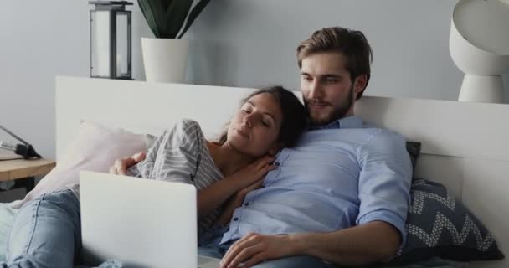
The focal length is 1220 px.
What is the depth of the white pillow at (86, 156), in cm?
363.4
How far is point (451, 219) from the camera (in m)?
3.183
